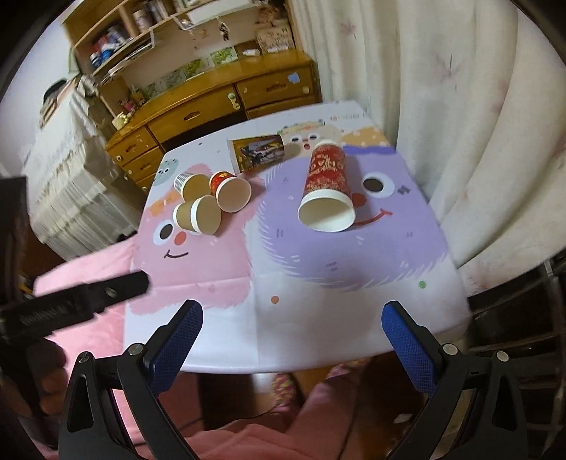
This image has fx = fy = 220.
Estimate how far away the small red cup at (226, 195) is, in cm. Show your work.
Physical size ≈ 7.7 cm
Edge pixels: (220, 209), (236, 175)
Size in the image = √((236 - 220)² + (209 - 175)²) = 38 px
Depth = focal length × physical size / size in the image = 220 × 7.7 / 38 = 44.6 cm
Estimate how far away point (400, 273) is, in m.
0.34
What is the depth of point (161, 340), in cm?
7.4
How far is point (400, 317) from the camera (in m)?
0.09
